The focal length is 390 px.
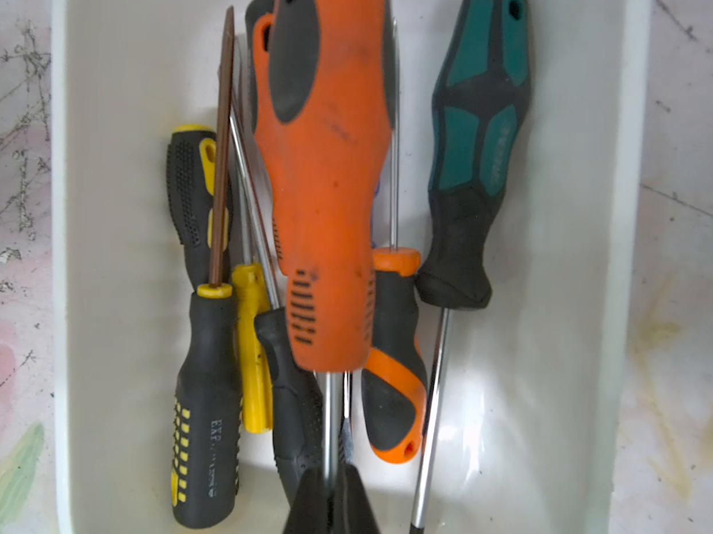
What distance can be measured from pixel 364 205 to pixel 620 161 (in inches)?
2.65

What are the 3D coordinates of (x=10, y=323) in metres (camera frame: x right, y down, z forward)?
(-0.191, 0.029, 0.197)

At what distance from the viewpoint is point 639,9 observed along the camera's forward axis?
97mm

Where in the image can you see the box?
(614, 289)

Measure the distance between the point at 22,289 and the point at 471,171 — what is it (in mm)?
232

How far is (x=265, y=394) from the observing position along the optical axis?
6.53 inches

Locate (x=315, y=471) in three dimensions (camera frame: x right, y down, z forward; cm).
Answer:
(-1.0, 4.5, 9.0)

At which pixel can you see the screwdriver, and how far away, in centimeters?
(328, 169), 7.2 centimeters

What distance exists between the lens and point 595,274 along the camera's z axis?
106 mm

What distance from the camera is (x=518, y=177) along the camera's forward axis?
0.495 feet

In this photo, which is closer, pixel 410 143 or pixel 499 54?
pixel 499 54

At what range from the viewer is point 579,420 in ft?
0.364

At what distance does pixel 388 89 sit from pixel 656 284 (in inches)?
5.83

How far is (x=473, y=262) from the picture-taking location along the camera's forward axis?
0.479ft

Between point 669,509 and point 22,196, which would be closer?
point 669,509

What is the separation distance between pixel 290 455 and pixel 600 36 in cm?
16.0

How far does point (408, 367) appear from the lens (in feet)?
0.487

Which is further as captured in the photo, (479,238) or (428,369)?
(428,369)

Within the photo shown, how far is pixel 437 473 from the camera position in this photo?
17.4cm
